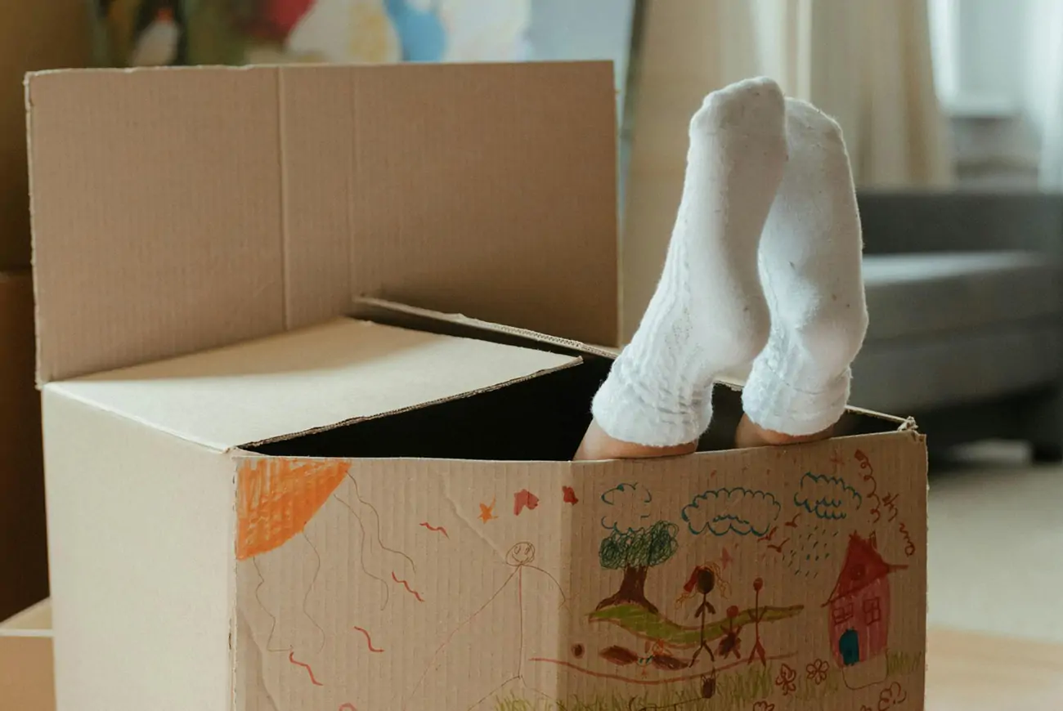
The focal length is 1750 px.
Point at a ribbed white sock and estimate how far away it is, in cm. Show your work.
Pixel: (705, 273)
Edge pixels: (651, 445), (765, 78)
Span in pixels = sqrt((765 - 651)^2 + (445 - 78)^2) = 384 px
Physical span: about 24.0 cm
Depth = focal length * physical span / span in pixels = 1750 * 24.0 / 384 = 109.4 cm
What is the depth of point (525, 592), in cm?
111.2
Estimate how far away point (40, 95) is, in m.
1.40
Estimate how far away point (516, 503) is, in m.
1.11
